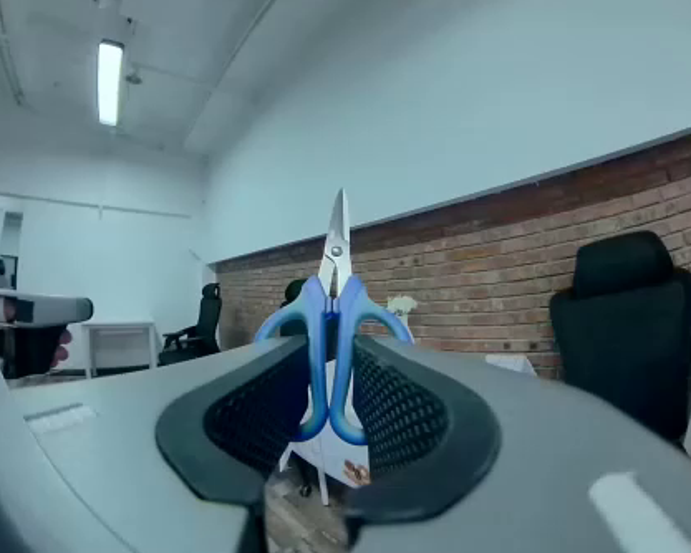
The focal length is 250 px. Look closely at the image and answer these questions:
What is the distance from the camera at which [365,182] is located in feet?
4.048

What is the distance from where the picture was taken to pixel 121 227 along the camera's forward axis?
2.513m

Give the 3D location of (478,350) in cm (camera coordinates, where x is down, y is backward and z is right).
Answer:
(33.7, -104.6, 57.0)

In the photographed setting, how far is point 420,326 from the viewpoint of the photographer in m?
1.239

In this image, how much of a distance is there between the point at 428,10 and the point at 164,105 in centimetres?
298.1

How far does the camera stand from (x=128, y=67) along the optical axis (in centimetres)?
130.7

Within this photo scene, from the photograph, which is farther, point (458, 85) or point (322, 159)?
point (322, 159)

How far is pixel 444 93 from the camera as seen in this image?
87.6 cm

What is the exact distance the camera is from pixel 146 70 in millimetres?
1497

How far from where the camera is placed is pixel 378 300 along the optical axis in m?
1.408

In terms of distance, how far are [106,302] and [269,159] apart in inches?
106.91

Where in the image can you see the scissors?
(333,317)

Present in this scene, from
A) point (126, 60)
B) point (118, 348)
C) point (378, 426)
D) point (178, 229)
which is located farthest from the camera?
point (178, 229)

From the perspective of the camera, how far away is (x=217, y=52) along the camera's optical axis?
1.526 m

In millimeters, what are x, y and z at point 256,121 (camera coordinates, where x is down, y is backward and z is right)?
(-1574, -2146, -934)

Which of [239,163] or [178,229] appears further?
[178,229]

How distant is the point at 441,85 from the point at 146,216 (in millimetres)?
3656

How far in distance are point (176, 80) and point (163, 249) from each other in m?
2.156
